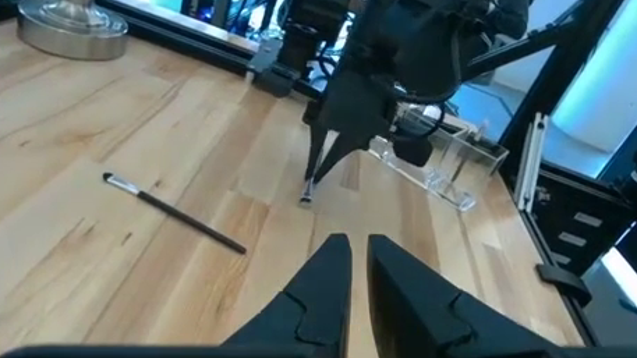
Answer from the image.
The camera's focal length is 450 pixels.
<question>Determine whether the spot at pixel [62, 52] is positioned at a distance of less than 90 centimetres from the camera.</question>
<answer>yep</answer>
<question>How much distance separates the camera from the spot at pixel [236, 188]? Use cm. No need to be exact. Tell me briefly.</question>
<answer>About 44 centimetres from the camera.</answer>
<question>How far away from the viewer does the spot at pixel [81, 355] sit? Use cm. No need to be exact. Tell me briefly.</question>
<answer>Estimated at 4 centimetres.</answer>
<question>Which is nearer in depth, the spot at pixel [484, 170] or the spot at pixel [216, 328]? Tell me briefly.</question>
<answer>The spot at pixel [216, 328], I think.</answer>
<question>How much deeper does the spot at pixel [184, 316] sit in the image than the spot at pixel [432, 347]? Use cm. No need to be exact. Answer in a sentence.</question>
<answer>The gap is 24 centimetres.</answer>
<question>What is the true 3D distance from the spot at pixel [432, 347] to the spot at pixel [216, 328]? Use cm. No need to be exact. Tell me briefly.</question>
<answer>About 27 centimetres, straight-line.</answer>
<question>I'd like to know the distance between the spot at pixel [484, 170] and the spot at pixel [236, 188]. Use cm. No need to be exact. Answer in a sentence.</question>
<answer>My estimate is 31 centimetres.</answer>
